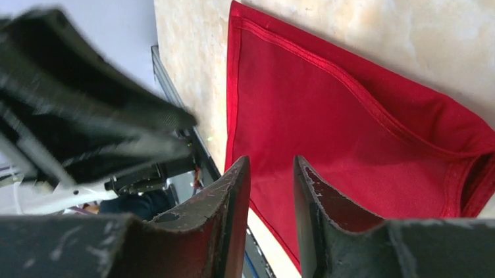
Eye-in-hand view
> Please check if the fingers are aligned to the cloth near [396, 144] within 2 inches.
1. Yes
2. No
2
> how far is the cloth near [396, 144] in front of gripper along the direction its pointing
6 millimeters
